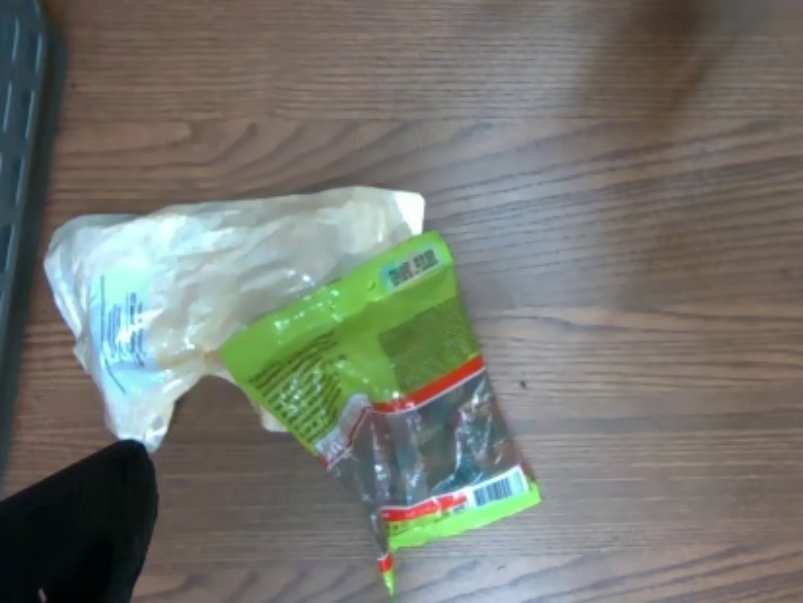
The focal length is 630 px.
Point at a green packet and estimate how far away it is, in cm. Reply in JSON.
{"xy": [356, 362], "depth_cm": 36.5}
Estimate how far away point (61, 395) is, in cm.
39.1
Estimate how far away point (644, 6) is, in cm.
40.7
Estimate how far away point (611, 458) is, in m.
0.416
